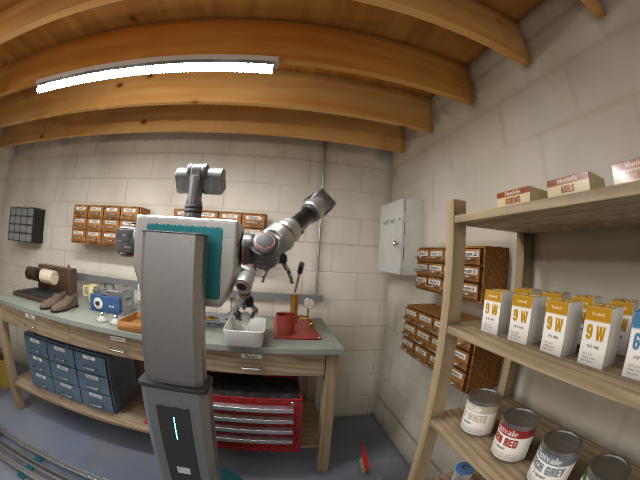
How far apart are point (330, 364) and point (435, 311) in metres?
0.586

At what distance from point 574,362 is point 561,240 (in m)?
0.503

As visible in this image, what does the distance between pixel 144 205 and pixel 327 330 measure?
5.226ft

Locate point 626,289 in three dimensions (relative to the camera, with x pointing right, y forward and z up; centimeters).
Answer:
(82.2, 42.6, -13.3)

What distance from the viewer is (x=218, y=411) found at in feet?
3.907

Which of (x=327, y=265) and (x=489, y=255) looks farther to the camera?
(x=327, y=265)

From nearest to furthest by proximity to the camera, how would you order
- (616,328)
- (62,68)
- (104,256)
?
1. (616,328)
2. (62,68)
3. (104,256)

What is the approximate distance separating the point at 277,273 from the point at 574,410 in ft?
6.098

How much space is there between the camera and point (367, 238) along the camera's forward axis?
2102mm

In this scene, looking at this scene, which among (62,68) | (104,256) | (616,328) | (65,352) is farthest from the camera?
(104,256)

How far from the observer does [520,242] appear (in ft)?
2.690

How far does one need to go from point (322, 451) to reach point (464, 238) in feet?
4.630

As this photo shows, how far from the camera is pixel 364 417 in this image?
2008mm

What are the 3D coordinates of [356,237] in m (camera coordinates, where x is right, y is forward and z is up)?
(0.271, 2.088, 0.019)

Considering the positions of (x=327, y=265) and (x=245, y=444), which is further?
(x=327, y=265)

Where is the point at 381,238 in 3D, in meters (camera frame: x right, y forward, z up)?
(0.428, 1.934, 0.010)

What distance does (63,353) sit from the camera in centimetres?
114.2

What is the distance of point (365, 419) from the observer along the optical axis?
1.976 metres

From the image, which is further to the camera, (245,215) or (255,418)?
(245,215)

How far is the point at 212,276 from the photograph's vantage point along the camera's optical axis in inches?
32.26

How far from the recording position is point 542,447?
1.169 feet

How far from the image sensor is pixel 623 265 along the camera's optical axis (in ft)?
1.458

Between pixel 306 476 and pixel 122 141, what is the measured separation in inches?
107.42
